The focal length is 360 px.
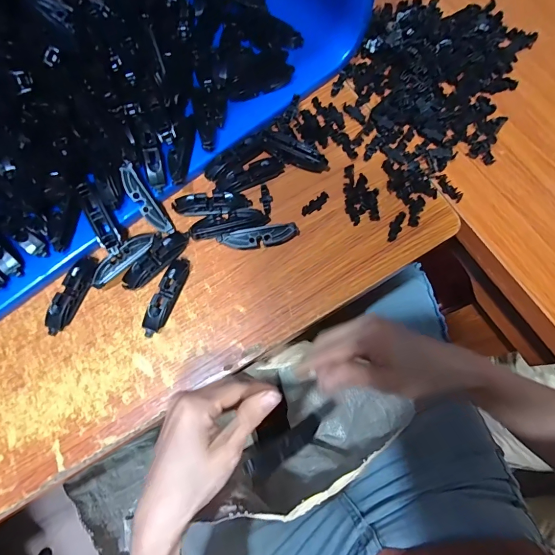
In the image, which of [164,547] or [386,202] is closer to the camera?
[164,547]

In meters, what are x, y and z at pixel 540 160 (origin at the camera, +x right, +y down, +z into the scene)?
(0.302, -0.134, 0.419)

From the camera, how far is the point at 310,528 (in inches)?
16.86

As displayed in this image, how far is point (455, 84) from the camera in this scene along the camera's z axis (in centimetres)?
44.1

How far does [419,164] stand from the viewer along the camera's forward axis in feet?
1.337

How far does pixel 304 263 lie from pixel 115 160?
0.712 feet

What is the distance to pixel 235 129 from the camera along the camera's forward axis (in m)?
0.406

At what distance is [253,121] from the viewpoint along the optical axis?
0.410 m

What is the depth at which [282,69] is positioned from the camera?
1.369ft

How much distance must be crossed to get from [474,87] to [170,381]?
47.9 cm

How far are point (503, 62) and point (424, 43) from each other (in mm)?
107

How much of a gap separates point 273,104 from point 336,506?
18.90 inches

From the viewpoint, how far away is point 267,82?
0.418 metres

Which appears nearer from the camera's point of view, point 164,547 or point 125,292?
point 164,547

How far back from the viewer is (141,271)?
36.2 centimetres

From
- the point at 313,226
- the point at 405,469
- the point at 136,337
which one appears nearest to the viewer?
the point at 136,337

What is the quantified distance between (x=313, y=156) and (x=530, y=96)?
288 mm

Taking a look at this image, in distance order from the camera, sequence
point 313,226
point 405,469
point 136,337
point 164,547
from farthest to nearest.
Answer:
point 405,469 → point 313,226 → point 136,337 → point 164,547

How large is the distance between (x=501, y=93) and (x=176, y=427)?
0.511 metres

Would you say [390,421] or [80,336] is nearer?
[80,336]

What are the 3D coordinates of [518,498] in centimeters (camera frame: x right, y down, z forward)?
(27.3, 25.1, 41.3)

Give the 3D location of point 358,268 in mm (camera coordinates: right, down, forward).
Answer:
(84, -9, 376)

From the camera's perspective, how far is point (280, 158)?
1.321ft
